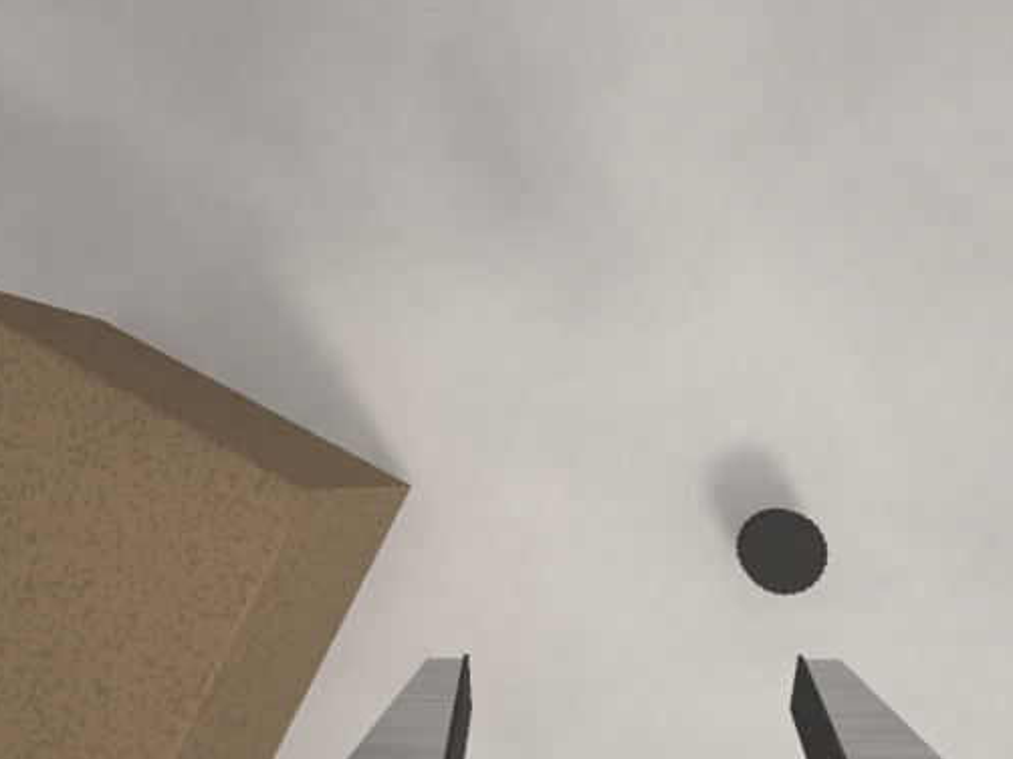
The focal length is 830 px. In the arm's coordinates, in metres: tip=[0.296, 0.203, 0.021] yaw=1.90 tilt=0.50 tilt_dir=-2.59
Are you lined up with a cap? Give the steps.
Cap: at (781, 552)
Going straight down, the gripper lands at: (645, 597)
Offset right in the image ≈ 0.032 m
Offset up in the image ≈ 0.014 m
Image right, in the arm's axes = (cos(yaw), sin(yaw)) = (cos(1.90), sin(1.90)) = (-0.323, 0.946)
Image up, in the arm's axes = (-sin(yaw), cos(yaw)) = (-0.946, -0.323)
Move = offset right * image right + offset up * image up = 0.032 * (-0.323, 0.946) + 0.014 * (-0.946, -0.323) = (-0.024, 0.026) m
New position = tip + move = (0.296, 0.203) + (-0.024, 0.026) = (0.272, 0.229) m
Length of the move = sqrt((-0.024)^2 + 0.026^2) = 0.035 m
Lined up (within 0.02 m)? 0.035 >= 0.02, so no
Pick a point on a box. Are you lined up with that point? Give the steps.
Box: at (109, 614)
Going straight down, the gripper lands at: (645, 597)
Offset right in the image ≈ -0.103 m
Offset up in the image ≈ 0.005 m, after correcting for the viewing angle (in raw pixels, the point is below the landing spot)
Image right, in the arm's axes = (cos(yaw), sin(yaw)) = (cos(1.90), sin(1.90)) = (-0.323, 0.946)
Image up, in the arm's axes = (-sin(yaw), cos(yaw)) = (-0.946, -0.323)
Move = offset right * image right + offset up * image up = -0.103 * (-0.323, 0.946) + 0.005 * (-0.946, -0.323) = (0.029, -0.099) m
New position = tip + move = (0.296, 0.203) + (0.029, -0.099) = (0.325, 0.104) m
Length of the move = sqrt(0.029^2 + (-0.099)^2) = 0.103 m
Lined up (within 0.02 m)? 0.103 >= 0.02, so no
